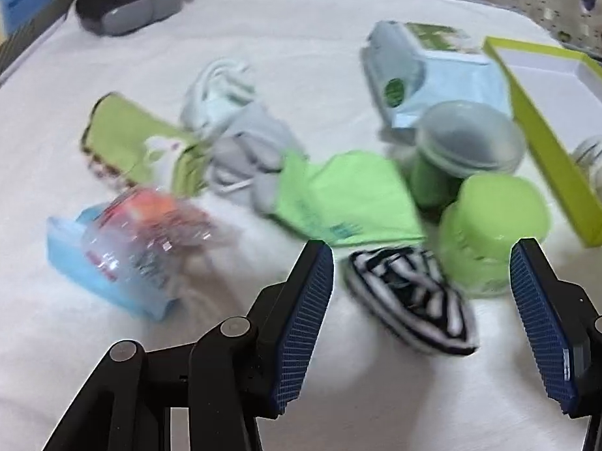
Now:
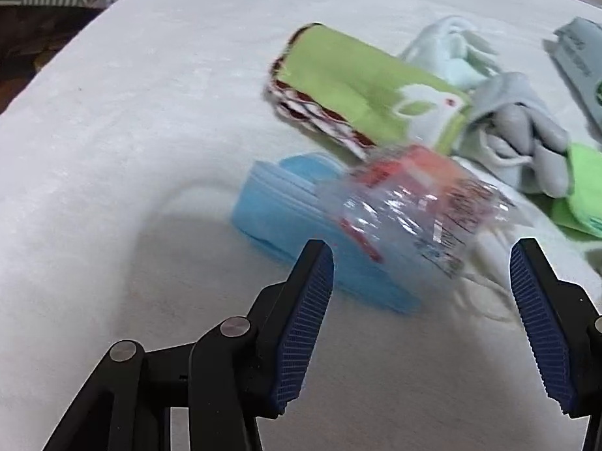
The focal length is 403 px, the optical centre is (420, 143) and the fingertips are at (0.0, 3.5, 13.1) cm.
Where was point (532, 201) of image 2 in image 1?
[267, 218]
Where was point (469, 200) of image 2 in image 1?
[167, 228]
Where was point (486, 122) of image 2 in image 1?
[212, 156]
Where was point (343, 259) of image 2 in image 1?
[97, 280]
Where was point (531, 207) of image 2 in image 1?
[263, 224]
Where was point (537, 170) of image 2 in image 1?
[254, 191]
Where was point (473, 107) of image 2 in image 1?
[207, 144]
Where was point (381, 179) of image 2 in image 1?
[108, 220]
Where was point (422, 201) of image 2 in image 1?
[134, 233]
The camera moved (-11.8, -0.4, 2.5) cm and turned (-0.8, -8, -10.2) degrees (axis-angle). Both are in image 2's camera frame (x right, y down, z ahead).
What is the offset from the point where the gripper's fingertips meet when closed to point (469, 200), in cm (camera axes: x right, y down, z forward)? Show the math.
Match in image 1: (167, 228)
Lens distortion: too large to triangulate
Estimated depth: about 15.2 cm
Right of the camera = (x - centre x) * depth / focal length = (469 - 420) * 15.2 / 403 = 1.8 cm
Down from the camera = (y - centre y) * depth / focal length = (200 - 143) * 15.2 / 403 = 2.1 cm
Offset = (right, down, depth) - fingertips = (1.8, 2.1, 15.2) - (0.0, 3.5, 13.1) = (1.8, -1.4, 2.1) cm
Would the fingertips close on that exact spot? no
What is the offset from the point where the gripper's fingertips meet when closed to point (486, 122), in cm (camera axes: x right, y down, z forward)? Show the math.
Match in image 1: (212, 156)
Lens distortion: too large to triangulate
Estimated depth: about 19.3 cm
Right of the camera = (x - centre x) * depth / focal length = (486 - 420) * 19.3 / 403 = 3.2 cm
Down from the camera = (y - centre y) * depth / focal length = (122 - 143) * 19.3 / 403 = -1.0 cm
Offset = (right, down, depth) - fingertips = (3.2, -1.0, 19.3) - (0.0, 3.5, 13.1) = (3.2, -4.5, 6.2) cm
Would the fingertips close on that exact spot? no
